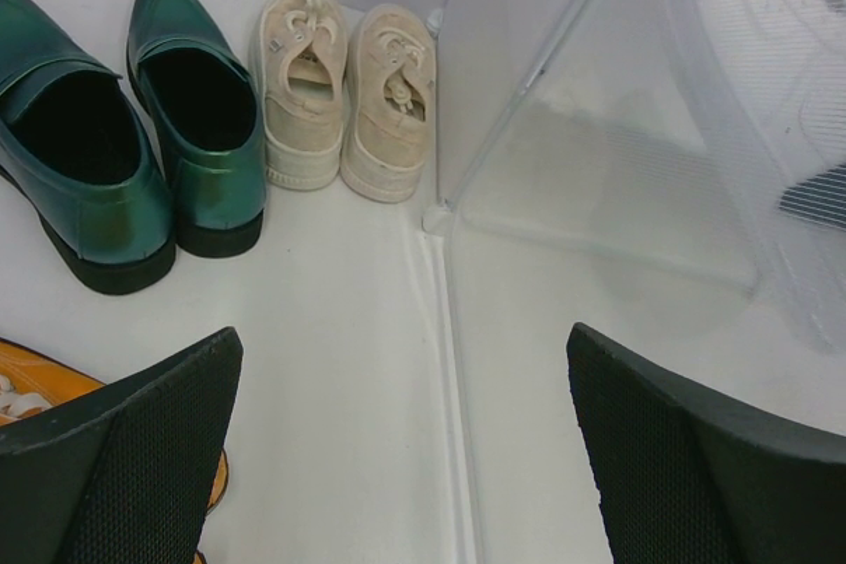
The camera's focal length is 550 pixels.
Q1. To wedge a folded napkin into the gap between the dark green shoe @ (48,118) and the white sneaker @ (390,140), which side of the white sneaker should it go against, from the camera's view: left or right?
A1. Left.

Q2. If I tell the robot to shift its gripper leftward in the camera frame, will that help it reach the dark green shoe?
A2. Yes.

